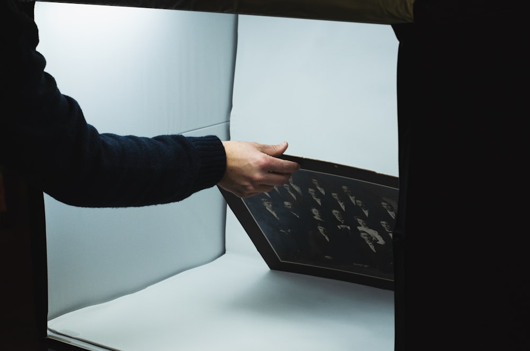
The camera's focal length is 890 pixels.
How far off is the framed photograph at pixel column 326, row 222 from whoever took this picture (m)?
Answer:
about 1.73 meters
What distance is there between the framed photograph at pixel column 326, row 222 and the dark wooden frame at pixel column 311, row 263 (m)?
Answer:
about 0.19 meters
In this picture, how far from the camera is the dark wooden frame at pixel column 311, row 263 (m)?
Answer:
about 1.88 meters
